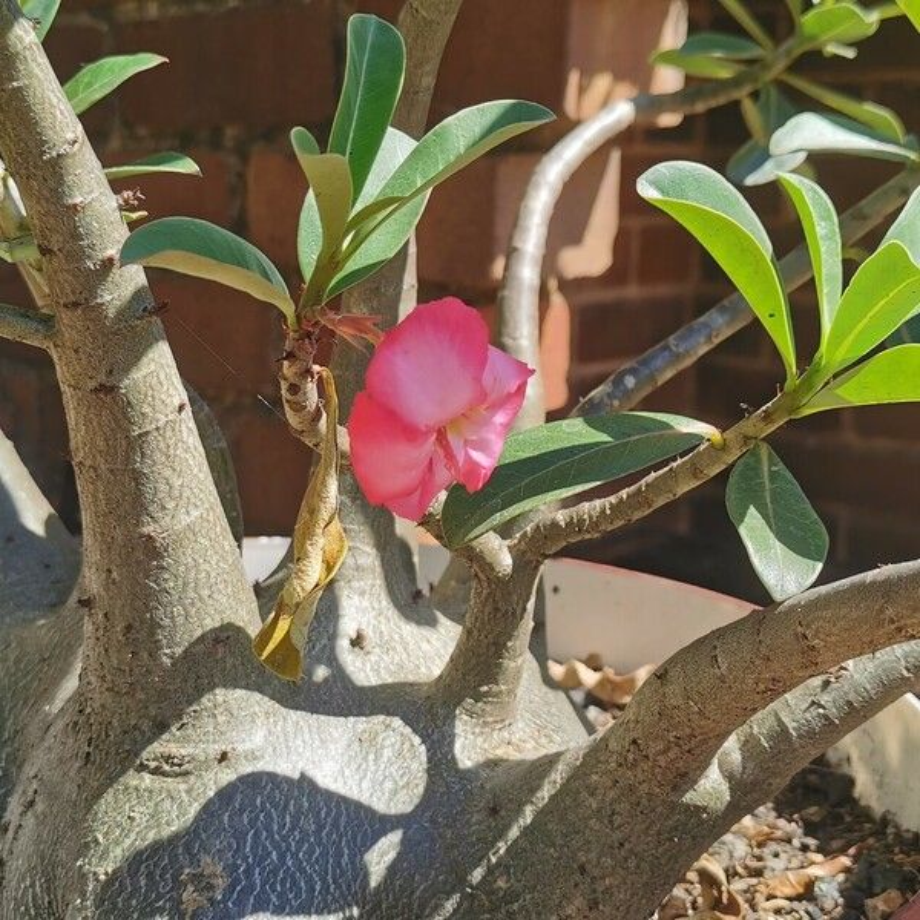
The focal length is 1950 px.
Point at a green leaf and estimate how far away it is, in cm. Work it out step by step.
Position in the image: (568, 465)
Edges: (442, 514), (709, 425)
Apparent size = sqrt((709 - 442)**2 + (514 - 425)**2) = 281 px
Actual size ~ 9.3 cm
Distance = focal length * actual size / apparent size = 1950 * 9.3 / 281 = 64.5 cm
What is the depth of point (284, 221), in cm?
121.3
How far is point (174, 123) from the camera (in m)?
1.307
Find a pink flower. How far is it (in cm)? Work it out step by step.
Position in the image: (433, 408)
Edges: (388, 508), (476, 312)
Apparent size = sqrt((476 - 388)**2 + (508 - 312)**2) = 215 px
Actual size ~ 6.3 cm
Distance = focal length * actual size / apparent size = 1950 * 6.3 / 215 = 57.1 cm
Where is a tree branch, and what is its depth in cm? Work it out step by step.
Position in the image: (554, 186)
Edges: (499, 336), (790, 42)
Apparent size = sqrt((790 - 499)**2 + (336 - 42)**2) = 414 px
Actual size ~ 18.9 cm
Distance = focal length * actual size / apparent size = 1950 * 18.9 / 414 = 89.0 cm
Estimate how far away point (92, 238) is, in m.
0.629
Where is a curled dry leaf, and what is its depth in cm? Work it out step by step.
Position in the image: (308, 558)
Edges: (284, 678), (327, 368)
Apparent size = sqrt((327 - 284)**2 + (678 - 368)**2) = 313 px
Actual size ~ 9.9 cm
Distance = focal length * actual size / apparent size = 1950 * 9.9 / 313 = 61.7 cm
